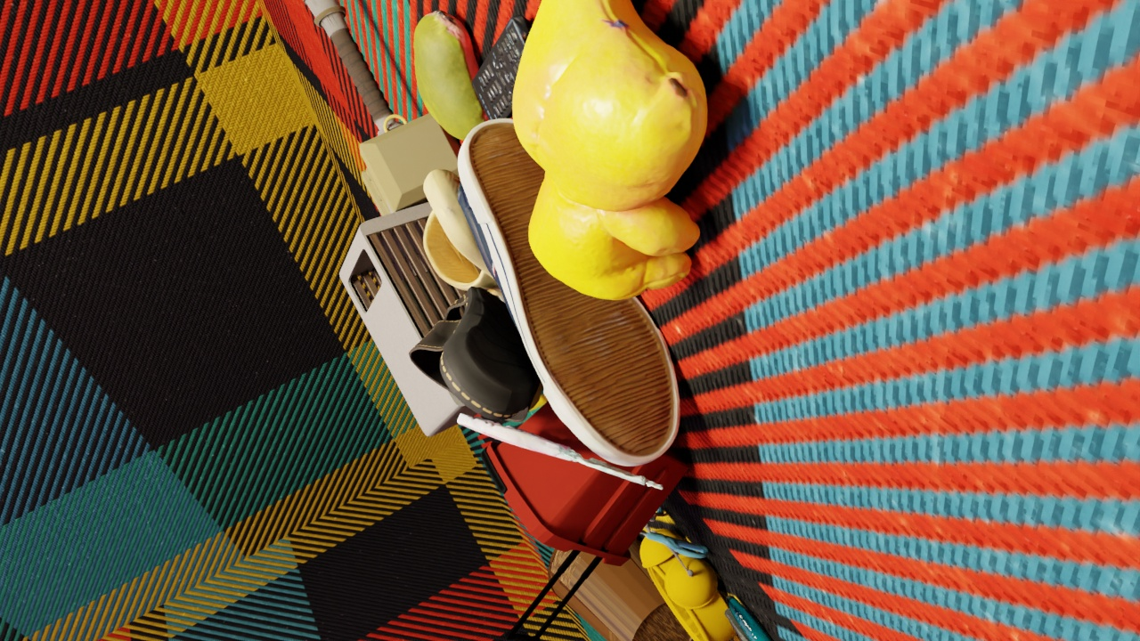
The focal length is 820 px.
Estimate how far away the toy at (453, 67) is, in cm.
72.4
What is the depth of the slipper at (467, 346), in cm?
71.2
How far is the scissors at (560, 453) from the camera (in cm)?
58.7
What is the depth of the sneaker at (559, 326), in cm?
67.0
